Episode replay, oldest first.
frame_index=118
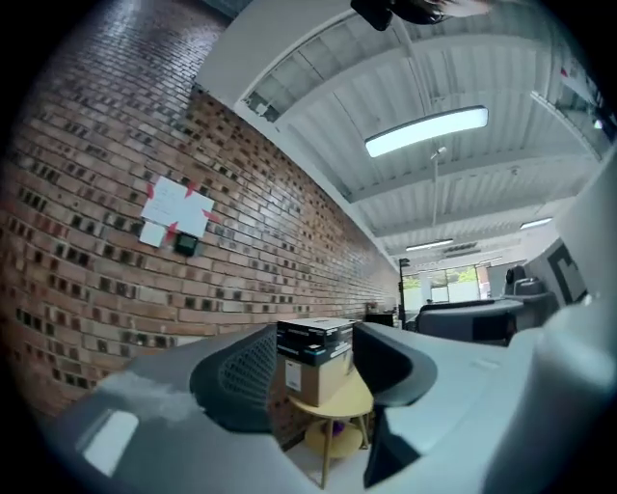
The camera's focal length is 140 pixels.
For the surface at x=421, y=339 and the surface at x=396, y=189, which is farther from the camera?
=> I think the surface at x=396, y=189.
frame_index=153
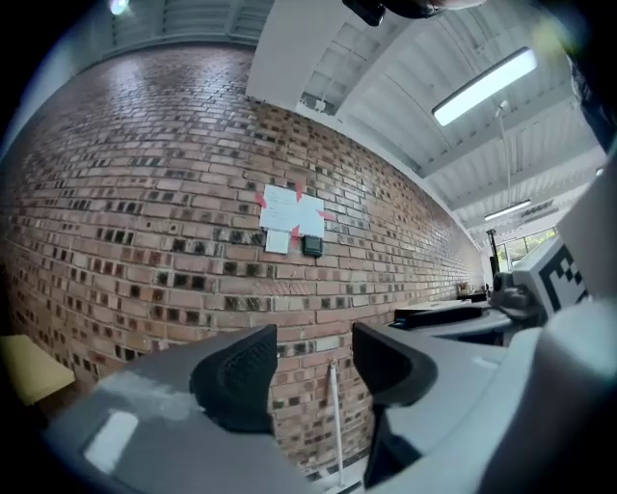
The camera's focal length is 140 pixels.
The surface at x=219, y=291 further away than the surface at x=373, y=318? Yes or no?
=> no
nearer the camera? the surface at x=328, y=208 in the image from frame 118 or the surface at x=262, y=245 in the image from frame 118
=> Closer: the surface at x=262, y=245 in the image from frame 118
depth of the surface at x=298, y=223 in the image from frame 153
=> Looks like 2.1 feet.
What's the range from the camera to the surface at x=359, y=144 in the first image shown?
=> About 4.6 feet.
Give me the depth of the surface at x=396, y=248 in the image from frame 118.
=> It's roughly 13.0 feet from the lens.
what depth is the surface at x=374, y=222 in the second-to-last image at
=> About 9.8 feet.
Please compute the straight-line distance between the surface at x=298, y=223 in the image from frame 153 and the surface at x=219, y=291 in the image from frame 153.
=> It comes to 1.4 feet.
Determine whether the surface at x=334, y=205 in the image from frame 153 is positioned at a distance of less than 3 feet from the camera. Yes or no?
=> yes
